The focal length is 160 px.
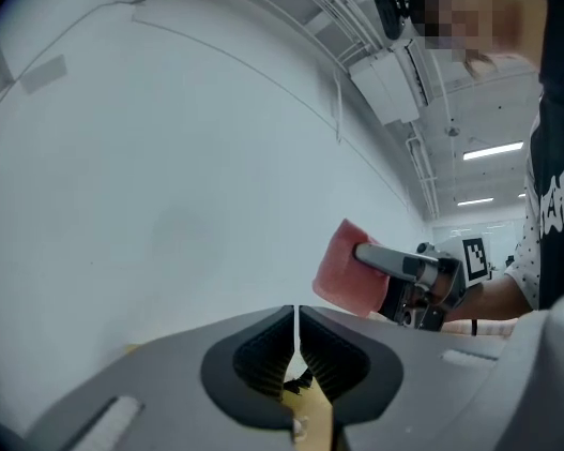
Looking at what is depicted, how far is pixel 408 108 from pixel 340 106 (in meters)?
0.995

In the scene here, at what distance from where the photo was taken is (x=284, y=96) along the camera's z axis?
87.0 centimetres

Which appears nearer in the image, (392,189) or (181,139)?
(181,139)

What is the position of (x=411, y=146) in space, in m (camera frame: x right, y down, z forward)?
(1.906, -1.204, 1.837)

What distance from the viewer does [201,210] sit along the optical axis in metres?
0.554

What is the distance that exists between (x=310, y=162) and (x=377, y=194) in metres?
1.055

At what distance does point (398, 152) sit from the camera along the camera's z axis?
8.741 feet

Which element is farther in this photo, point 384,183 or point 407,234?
point 407,234

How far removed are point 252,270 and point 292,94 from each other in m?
1.119

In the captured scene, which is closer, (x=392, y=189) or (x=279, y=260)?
(x=279, y=260)

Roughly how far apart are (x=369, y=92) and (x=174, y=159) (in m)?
1.950

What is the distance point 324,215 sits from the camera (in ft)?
3.149

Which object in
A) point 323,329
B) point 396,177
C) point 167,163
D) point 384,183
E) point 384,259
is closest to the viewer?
point 323,329

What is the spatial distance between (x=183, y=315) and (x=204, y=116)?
30.08 inches

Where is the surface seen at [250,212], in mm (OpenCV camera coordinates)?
(-130, -54, 670)

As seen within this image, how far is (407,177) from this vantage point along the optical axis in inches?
116.60

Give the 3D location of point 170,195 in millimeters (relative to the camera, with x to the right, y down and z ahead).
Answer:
(-377, -101, 494)

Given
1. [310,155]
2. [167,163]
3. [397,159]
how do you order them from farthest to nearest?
[397,159]
[310,155]
[167,163]

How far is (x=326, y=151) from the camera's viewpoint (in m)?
1.065

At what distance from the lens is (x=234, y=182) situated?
25.28 inches

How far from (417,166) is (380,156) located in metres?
1.041

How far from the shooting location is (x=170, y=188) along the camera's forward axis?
0.495 meters

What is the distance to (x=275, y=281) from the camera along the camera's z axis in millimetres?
698
